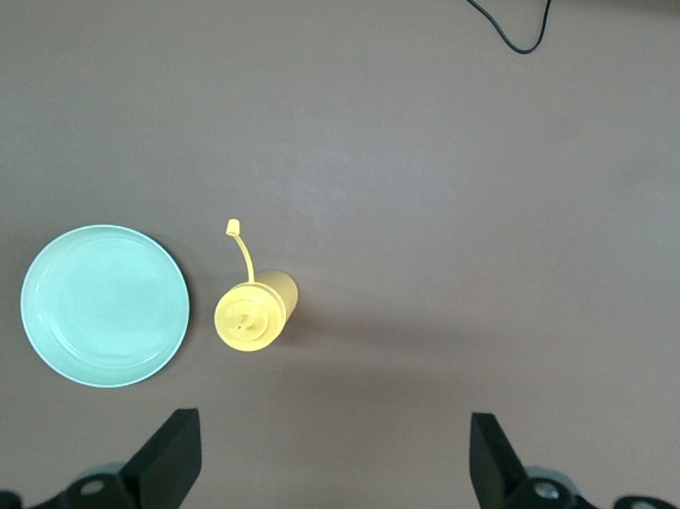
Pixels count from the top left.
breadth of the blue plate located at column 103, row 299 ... 19.8 cm
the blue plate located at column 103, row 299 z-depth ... 56.9 cm
